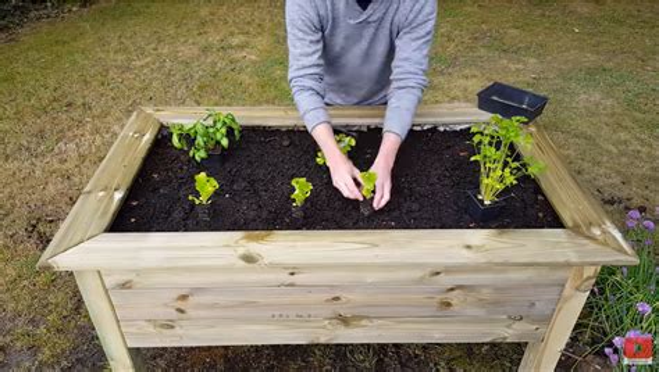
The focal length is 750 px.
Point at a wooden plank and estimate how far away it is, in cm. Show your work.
Location: (334, 250)
Edge pixels: (50, 263), (626, 254)
Span in the image = √((626 - 50)² + (263 - 254)²) = 576 px
Actual span ≈ 137.7 cm
Distance from the camera = focal length · actual span / span in the image = 750 · 137.7 / 576 = 179.3 cm
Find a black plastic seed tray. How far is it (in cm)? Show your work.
Location: (510, 102)
Edge pixels: (478, 96), (544, 107)
Span in the image = √((544 - 478)² + (107 - 96)²) = 67 px
Actual span ≈ 20.4 cm
Distance from the camera = focal length · actual span / span in the image = 750 · 20.4 / 67 = 228.4 cm
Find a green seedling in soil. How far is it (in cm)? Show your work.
Location: (501, 156)
Edge pixels: (495, 200), (505, 120)
Span in the image = √((505 - 495)² + (200 - 120)²) = 81 px
Actual span ≈ 21.3 cm
Distance from the camera = focal length · actual span / span in the image = 750 · 21.3 / 81 = 197.2 cm
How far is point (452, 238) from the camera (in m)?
1.820
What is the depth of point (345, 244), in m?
1.803
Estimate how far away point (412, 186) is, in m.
2.078
